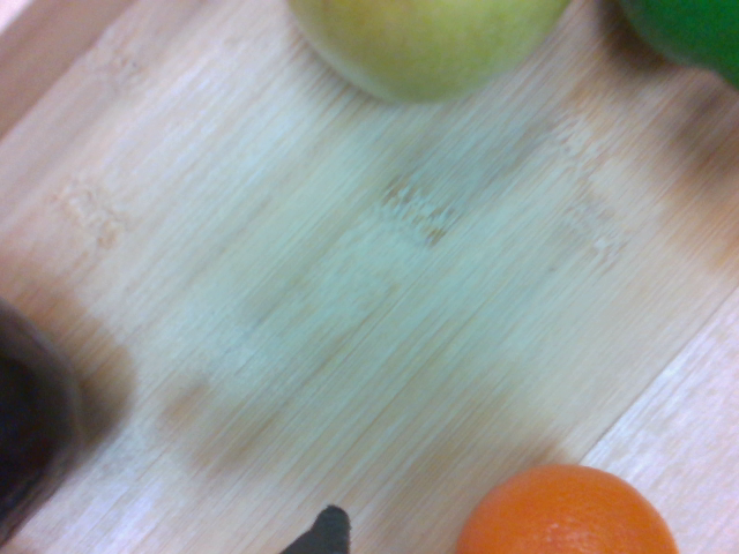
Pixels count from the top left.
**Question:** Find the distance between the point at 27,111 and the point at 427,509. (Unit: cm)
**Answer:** 15.0

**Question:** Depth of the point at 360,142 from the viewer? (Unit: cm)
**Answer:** 19.0

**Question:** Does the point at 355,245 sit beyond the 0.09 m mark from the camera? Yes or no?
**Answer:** yes

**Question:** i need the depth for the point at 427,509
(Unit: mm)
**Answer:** 195

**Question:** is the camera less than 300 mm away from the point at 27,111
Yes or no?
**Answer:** yes

